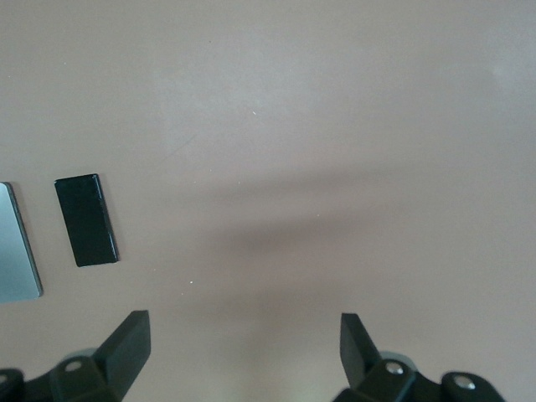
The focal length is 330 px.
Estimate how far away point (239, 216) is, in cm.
56.0
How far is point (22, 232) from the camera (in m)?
0.559
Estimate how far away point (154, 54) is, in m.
0.508
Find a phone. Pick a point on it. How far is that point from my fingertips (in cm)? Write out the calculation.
Where the fingertips would meet: at (248, 320), depth ≈ 16.4 cm
Phone: at (80, 196), depth ≈ 54.6 cm
Forward = object depth - fingertip depth = 54.6 - 16.4 = 38.2 cm
Right of the fingertips ≈ -31.0 cm
Down from the fingertips ≈ -7.0 cm
Total distance = √(forward² + right² + down²) = √(38.2² + (-31.0)² + (-7.0)²) = 49.7 cm
